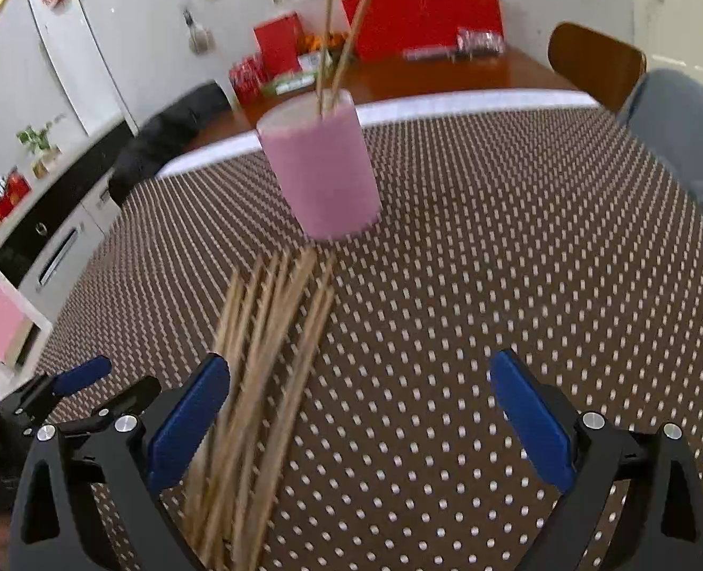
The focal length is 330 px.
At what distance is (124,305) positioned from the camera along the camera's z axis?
1.059ft

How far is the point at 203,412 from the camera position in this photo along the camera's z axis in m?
0.088

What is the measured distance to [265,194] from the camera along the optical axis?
38.0 centimetres

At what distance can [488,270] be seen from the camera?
0.730 feet

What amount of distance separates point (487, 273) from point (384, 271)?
0.255 feet

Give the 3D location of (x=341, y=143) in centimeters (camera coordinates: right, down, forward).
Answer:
(-0.8, -10.6, 23.0)

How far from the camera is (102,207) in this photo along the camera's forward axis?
1.024 metres

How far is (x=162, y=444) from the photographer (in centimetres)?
6.5

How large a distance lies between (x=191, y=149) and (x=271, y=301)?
56.2 cm

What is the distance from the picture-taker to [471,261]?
23.3 centimetres

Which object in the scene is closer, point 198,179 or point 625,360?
point 625,360

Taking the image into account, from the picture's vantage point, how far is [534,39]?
0.713m

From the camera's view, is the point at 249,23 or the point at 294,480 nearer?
the point at 294,480

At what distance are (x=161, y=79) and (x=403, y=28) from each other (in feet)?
3.214

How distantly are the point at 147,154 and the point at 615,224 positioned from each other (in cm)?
88.9

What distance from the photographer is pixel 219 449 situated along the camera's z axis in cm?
18.8

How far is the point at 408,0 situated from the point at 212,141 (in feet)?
1.959

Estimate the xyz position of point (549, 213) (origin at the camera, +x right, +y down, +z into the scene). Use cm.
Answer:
(16.7, -5.9, 23.7)

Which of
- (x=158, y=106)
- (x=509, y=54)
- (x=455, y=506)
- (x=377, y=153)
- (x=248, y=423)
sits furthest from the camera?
(x=158, y=106)

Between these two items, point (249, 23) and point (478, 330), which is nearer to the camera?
point (478, 330)

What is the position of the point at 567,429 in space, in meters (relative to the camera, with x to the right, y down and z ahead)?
(0.053, 0.037, 0.063)

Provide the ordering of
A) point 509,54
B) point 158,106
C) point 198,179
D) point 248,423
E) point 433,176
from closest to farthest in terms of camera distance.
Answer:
point 248,423 → point 433,176 → point 198,179 → point 509,54 → point 158,106

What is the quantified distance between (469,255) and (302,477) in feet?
0.632
